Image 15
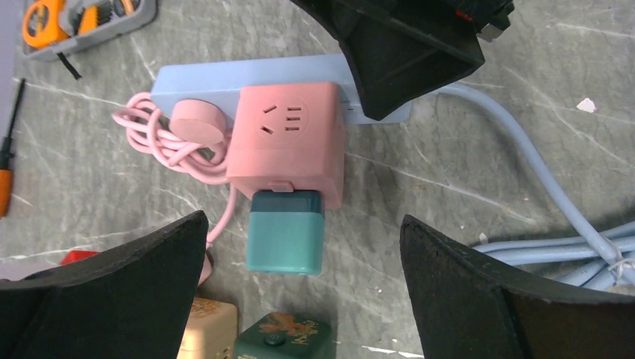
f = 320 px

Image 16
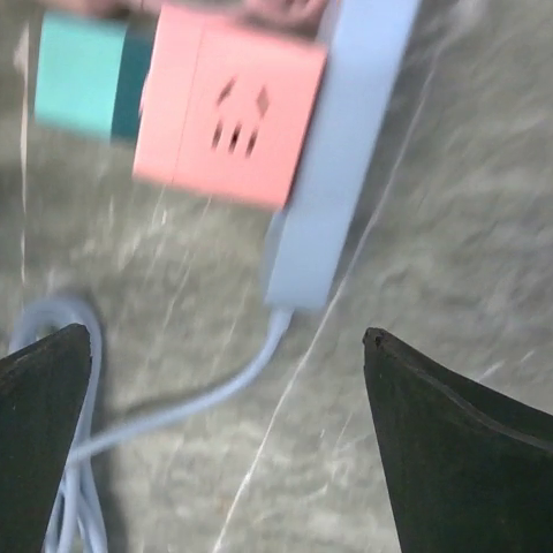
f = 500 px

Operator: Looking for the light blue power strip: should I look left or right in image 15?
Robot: left
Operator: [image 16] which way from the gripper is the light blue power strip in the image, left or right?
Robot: right
